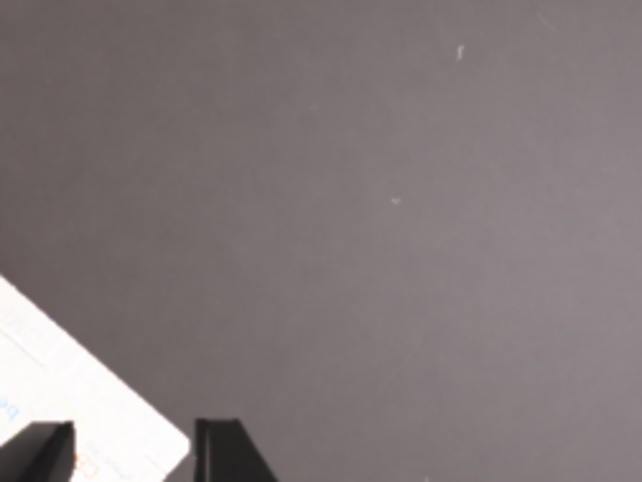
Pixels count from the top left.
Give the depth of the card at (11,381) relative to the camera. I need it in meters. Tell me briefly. The card at (11,381) sits 0.191 m from the camera.
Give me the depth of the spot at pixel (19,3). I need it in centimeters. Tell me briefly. The spot at pixel (19,3) appears at a camera distance of 17.7 cm.
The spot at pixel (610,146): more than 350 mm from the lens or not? no
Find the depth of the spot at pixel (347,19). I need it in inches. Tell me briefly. Relative to the camera, the spot at pixel (347,19) sits at a depth of 7.8 in.
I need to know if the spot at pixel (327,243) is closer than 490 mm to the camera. yes
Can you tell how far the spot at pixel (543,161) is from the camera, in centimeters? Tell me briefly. Seen from the camera, the spot at pixel (543,161) lies at a depth of 21.8 cm.
